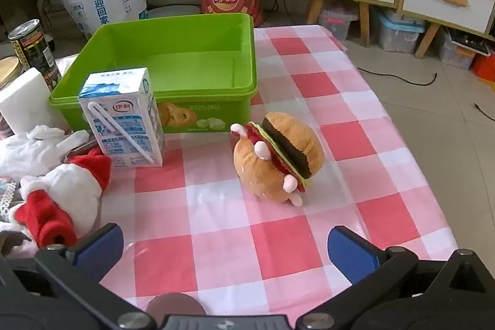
[request] Cropping slivers off the image's upper edge, which object is lost sooner, the burger plush or the gold-lidded jar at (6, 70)?
A. the gold-lidded jar
B. the burger plush
[reply] A. the gold-lidded jar
[request] A tight bounding box around the gold-lidded jar must grow to also include the burger plush. Which side edge has to be pushed outward, the left or right one?
A. right
B. left
[reply] A. right
[request] If this photo were flipped upside down, would the gold-lidded jar appear above the burger plush?
A. no
B. yes
[reply] A. no
[request] If the burger plush and the gold-lidded jar swapped places, which way would the burger plush have to move across the image, left or right?
A. right
B. left
[reply] B. left
